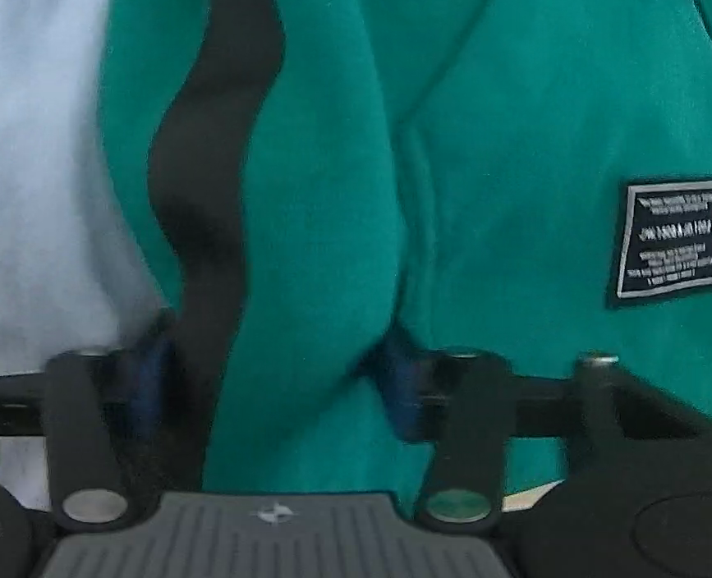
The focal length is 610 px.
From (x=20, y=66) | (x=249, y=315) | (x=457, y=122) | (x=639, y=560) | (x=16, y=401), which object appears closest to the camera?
(x=639, y=560)

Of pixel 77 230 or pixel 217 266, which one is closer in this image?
pixel 217 266

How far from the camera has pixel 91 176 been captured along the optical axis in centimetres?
15.8

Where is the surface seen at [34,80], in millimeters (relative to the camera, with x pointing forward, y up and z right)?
(153, 58, -93)

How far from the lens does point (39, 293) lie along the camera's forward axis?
15.1 centimetres

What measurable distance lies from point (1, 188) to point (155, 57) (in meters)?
0.057

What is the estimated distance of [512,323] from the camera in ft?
0.645

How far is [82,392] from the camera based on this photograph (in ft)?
0.287

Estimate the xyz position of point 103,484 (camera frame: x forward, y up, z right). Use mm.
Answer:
(66, -24, -29)

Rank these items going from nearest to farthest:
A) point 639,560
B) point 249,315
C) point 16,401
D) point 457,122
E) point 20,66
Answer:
point 639,560 < point 16,401 < point 249,315 < point 20,66 < point 457,122

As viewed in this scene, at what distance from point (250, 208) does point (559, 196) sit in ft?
0.380

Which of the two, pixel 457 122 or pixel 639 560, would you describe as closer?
pixel 639 560

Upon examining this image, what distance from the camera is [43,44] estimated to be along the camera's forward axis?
0.507ft

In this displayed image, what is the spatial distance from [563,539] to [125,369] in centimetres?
7.9

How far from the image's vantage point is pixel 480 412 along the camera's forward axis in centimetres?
9.0

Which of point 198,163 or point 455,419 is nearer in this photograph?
point 455,419

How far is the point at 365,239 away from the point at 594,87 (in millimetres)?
127

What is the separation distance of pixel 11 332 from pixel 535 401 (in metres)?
0.130

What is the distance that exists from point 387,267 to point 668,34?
0.649ft

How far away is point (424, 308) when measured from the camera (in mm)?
182

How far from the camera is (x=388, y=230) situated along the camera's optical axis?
0.419 feet

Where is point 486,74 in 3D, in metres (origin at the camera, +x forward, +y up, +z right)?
(0.183, 0.066, 0.043)

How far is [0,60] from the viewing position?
0.488 feet
